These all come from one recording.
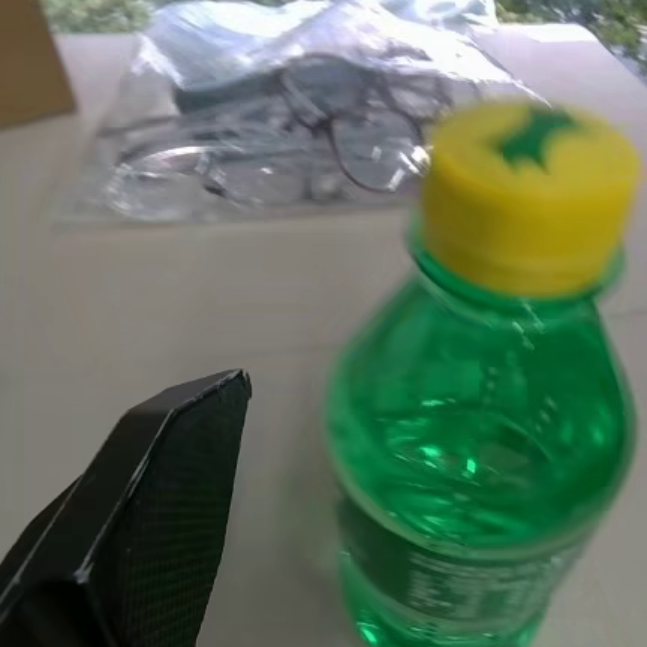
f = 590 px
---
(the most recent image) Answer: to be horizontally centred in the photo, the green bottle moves left.
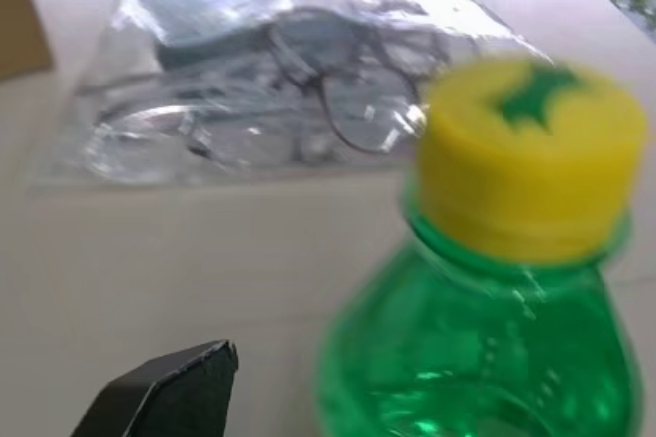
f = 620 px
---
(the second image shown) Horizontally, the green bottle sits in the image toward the right.
